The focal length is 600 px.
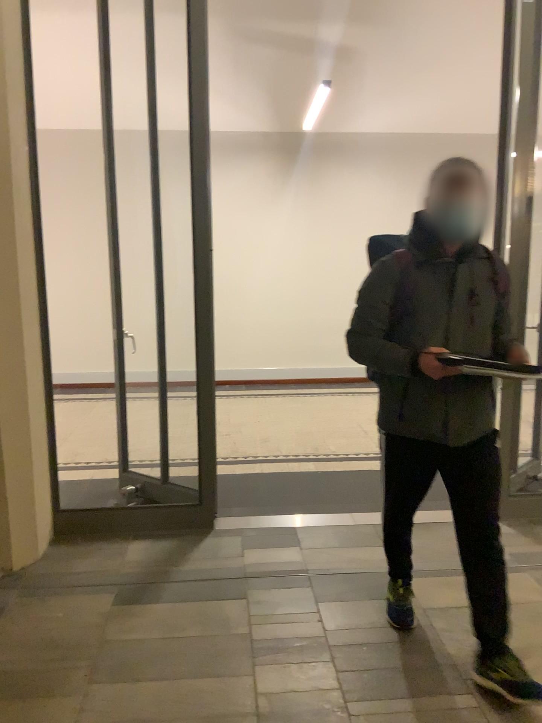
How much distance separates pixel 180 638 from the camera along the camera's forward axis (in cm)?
240

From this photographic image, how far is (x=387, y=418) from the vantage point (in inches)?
91.1

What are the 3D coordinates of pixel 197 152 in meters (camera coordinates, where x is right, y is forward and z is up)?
(-0.39, 3.25, 1.08)

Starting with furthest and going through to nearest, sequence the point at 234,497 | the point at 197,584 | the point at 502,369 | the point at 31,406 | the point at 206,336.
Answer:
the point at 234,497 > the point at 206,336 > the point at 31,406 > the point at 197,584 > the point at 502,369

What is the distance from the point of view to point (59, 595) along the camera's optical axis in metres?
2.71

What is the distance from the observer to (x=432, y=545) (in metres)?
3.13

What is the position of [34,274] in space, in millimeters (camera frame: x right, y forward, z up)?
(-1192, 3039, 402)

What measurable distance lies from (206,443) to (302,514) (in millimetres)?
744

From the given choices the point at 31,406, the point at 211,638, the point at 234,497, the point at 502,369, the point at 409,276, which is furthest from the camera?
the point at 234,497

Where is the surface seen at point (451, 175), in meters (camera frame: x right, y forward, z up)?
(0.62, 2.07, 0.61)

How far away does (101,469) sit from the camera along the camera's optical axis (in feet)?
14.2

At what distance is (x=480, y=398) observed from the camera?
223 centimetres

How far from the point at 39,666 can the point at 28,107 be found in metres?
2.45

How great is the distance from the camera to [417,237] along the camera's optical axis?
2.16m

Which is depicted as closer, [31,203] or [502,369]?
[502,369]

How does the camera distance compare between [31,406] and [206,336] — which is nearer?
[31,406]

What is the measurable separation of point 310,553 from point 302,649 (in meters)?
0.78

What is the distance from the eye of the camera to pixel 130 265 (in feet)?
15.3

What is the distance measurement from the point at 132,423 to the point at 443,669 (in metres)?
2.76

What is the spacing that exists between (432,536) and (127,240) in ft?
10.1

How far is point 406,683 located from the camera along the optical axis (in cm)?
216

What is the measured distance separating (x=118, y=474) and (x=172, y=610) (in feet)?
3.92
